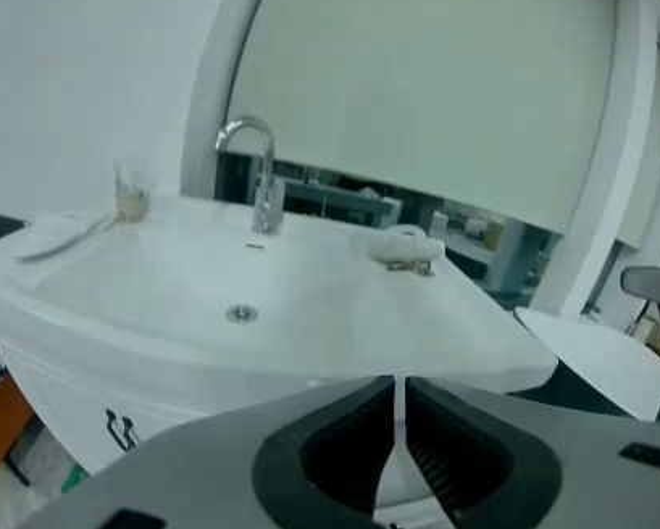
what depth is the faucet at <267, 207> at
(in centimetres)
Approx. 54.5 centimetres.
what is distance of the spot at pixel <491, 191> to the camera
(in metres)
Approx. 0.777 metres.
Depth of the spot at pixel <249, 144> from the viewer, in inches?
Approx. 29.3 inches.
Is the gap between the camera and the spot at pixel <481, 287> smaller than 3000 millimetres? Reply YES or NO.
YES.
